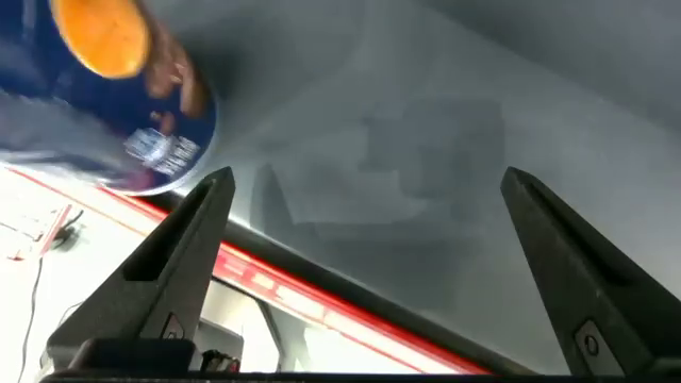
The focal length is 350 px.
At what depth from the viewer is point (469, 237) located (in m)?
0.164

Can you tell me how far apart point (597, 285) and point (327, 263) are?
101mm

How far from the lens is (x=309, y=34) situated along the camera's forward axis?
0.172 m

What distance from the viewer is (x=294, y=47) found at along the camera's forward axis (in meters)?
0.170

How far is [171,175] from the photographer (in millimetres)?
141

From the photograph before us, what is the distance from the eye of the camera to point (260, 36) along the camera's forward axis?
16.9 cm

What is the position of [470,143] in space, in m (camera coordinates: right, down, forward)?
(0.063, -0.024, 0.171)

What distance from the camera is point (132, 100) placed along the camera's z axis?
98 millimetres

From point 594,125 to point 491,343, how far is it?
12.1 centimetres

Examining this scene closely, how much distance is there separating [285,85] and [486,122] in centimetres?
10.0

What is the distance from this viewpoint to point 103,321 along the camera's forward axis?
2.64 inches

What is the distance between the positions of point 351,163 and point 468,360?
0.104 meters

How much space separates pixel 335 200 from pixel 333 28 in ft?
0.283

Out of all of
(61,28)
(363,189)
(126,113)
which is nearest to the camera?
(61,28)

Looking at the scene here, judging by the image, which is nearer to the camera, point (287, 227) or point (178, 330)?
point (178, 330)

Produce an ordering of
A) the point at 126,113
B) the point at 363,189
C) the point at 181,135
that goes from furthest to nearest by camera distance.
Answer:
the point at 363,189 > the point at 181,135 > the point at 126,113

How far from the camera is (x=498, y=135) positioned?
0.173 meters

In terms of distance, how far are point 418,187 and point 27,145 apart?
0.138 meters

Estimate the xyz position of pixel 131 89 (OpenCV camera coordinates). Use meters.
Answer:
(-0.058, -0.028, 0.096)

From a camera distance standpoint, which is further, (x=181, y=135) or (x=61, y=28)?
(x=181, y=135)

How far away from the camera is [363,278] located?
0.156m

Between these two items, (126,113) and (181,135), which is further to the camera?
(181,135)

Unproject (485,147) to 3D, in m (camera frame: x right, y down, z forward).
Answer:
(0.070, -0.022, 0.171)
